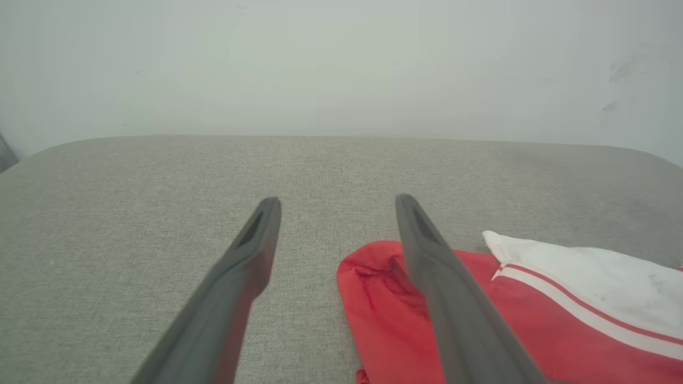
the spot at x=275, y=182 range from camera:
34.3 cm
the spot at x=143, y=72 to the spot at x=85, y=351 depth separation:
36.3 cm
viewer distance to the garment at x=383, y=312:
20.5 cm
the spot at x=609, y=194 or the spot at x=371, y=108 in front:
the spot at x=609, y=194
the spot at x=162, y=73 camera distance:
55.9 cm
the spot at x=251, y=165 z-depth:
37.7 cm
